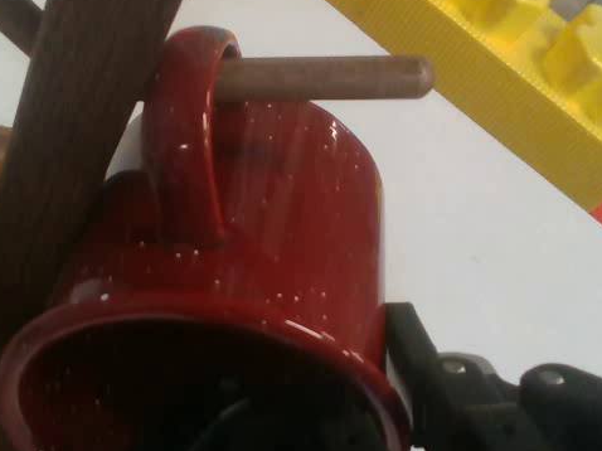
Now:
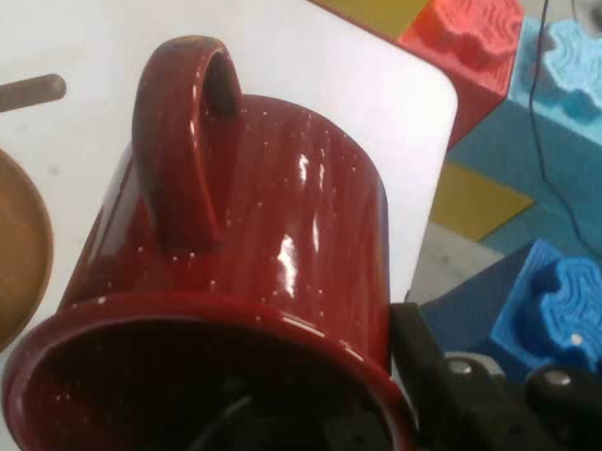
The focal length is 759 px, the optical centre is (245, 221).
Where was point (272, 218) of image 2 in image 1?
moved
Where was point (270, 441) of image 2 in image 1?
moved
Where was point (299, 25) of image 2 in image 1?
[511, 183]
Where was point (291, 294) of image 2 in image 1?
moved
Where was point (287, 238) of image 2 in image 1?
moved
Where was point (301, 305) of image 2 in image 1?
moved
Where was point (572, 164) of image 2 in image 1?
out of view
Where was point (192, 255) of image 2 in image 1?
moved
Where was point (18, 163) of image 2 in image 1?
hidden
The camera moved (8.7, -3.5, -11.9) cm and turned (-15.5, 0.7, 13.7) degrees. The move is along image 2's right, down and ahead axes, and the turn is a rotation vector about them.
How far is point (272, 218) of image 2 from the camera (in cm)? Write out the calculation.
Same point in image 1: it moved, so can't triangulate
Estimated depth ≈ 15.1 cm
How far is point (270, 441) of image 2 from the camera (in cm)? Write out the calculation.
Same point in image 1: it moved, so can't triangulate
Estimated depth ≈ 12.8 cm
